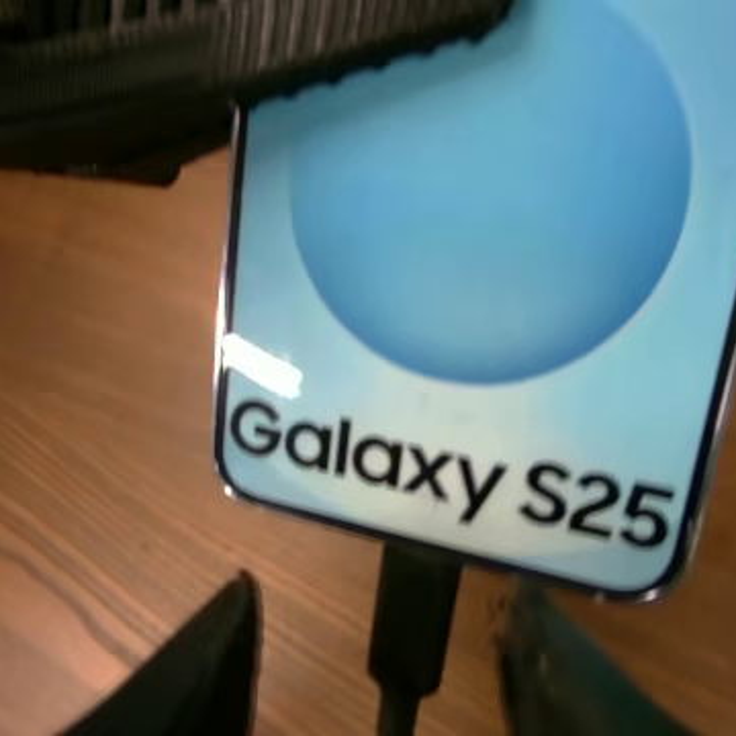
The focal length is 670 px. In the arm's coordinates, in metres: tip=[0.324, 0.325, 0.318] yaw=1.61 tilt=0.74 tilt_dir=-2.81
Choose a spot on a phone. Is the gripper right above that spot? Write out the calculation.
Phone: at (506, 201)
Spot straight below the gripper: (392, 607)
Gap right in the image ~ 0.021 m
Gap up in the image ~ 0.051 m
Image right, in the arm's axes = (cos(yaw), sin(yaw)) = (cos(1.61), sin(1.61)) = (-0.039, 0.999)
Image up, in the arm's axes = (-sin(yaw), cos(yaw)) = (-0.999, -0.039)
Move = gap right * image right + gap up * image up = 0.021 * (-0.039, 0.999) + 0.051 * (-0.999, -0.039) = (-0.052, 0.019) m
Target = tip + move = (0.324, 0.325) + (-0.052, 0.019) = (0.272, 0.344) m
Length of the move = sqrt((-0.052)**2 + 0.019**2) = 0.055 m
Lined up (within 0.02 m)? 0.055 >= 0.02, so no
